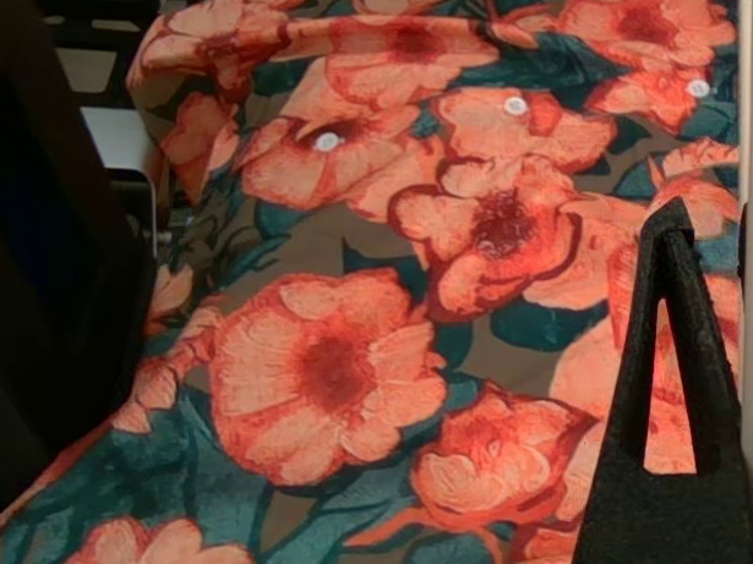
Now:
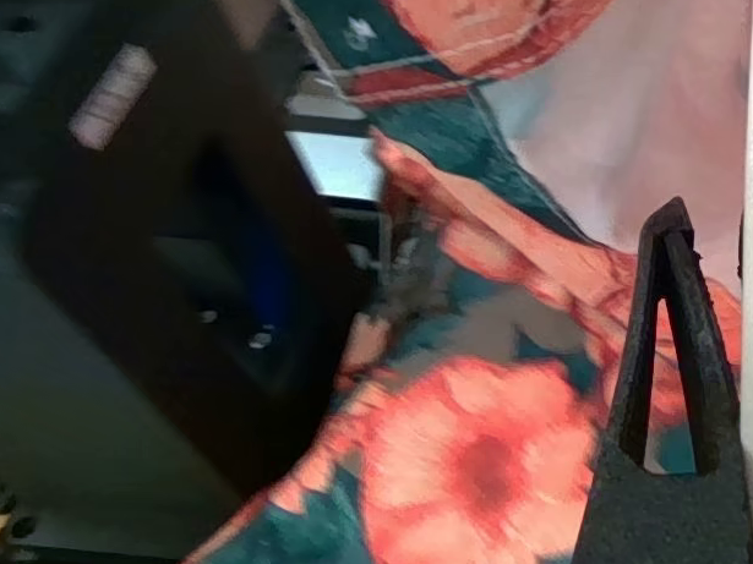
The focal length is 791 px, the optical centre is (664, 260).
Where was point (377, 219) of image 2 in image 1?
[148, 191]
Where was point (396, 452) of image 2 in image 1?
[240, 363]
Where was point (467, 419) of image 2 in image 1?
[307, 325]
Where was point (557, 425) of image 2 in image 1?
[395, 323]
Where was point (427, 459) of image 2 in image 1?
[273, 365]
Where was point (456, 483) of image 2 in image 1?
[303, 384]
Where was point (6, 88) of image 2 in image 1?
out of view
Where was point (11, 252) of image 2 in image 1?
out of view
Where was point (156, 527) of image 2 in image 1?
out of view
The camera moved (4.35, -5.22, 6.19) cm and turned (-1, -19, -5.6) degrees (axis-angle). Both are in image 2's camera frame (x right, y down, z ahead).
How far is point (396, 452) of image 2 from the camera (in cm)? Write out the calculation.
Match in image 1: (240, 363)
Lens distortion: small
With the camera's turn undone = (240, 363) rotated by (1, 19, 5.6) degrees = (530, 313)
Shift in y = 313 - 452 = -139 px
Pixels from centre = 313 - 260 = 53 px
Depth = (focal length * move down - pixels from centre * move ahead) / shift = (791 * (-5.22) - 53 * 6.19) / (-139) = (-4129.02 - 328.07) / (-139) = -4457.09 / (-139) = 32.1 cm
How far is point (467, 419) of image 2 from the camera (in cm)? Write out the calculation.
Match in image 1: (307, 325)
Lens distortion: small
With the camera's turn undone = (307, 325) rotated by (1, 19, 5.6) degrees = (587, 286)
Shift in y = 286 - 419 = -133 px
Pixels from centre = 286 - 260 = 26 px
Depth = (focal length * move down - pixels from centre * move ahead) / shift = (791 * (-5.22) - 26 * 6.19) / (-133) = (-4129.02 - 160.94) / (-133) = -4289.96 / (-133) = 32.3 cm
